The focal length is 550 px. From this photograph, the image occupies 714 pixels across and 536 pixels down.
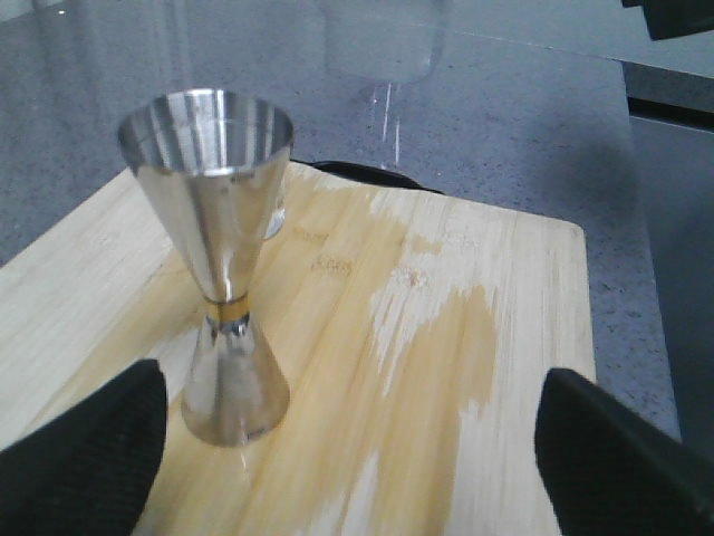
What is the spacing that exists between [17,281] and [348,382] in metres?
0.166

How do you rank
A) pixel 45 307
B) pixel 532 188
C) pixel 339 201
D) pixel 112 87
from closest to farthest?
pixel 45 307 < pixel 339 201 < pixel 532 188 < pixel 112 87

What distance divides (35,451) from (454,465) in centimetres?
16.7

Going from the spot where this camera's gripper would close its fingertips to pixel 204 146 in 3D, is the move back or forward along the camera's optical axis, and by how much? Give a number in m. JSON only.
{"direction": "forward", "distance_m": 0.046}

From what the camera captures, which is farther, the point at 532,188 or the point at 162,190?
the point at 532,188

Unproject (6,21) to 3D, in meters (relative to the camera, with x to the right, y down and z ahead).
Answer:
(-0.362, -0.230, 0.570)

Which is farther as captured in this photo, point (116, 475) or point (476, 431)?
point (476, 431)

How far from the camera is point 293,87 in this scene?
51.6 centimetres

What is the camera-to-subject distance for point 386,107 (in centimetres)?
50.0

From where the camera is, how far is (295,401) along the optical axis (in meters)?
0.228

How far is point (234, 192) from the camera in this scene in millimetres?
142

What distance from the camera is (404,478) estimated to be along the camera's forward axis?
0.206 m

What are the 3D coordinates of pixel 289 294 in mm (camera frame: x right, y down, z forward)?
(-35, 25, 278)

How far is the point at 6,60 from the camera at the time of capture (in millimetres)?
496

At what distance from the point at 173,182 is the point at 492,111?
16.86 inches

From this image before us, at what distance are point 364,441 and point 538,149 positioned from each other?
1.065 ft

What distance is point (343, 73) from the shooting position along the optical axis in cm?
55.7

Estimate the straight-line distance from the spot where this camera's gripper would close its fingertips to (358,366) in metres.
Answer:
0.131

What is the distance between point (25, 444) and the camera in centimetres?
7.7

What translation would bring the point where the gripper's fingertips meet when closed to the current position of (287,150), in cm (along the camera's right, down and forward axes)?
(-2.0, -6.0, 3.9)

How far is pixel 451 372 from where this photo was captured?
24.9 centimetres

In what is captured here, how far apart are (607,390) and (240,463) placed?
172mm

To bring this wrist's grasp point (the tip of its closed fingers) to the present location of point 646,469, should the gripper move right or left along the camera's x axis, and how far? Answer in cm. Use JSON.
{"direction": "right", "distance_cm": 4.1}

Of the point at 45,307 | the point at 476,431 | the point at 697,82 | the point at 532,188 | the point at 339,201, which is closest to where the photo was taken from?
the point at 476,431

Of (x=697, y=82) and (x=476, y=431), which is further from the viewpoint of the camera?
(x=697, y=82)

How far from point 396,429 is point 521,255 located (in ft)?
0.468

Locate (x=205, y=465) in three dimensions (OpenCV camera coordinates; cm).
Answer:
(-5.5, 8.0, 20.2)
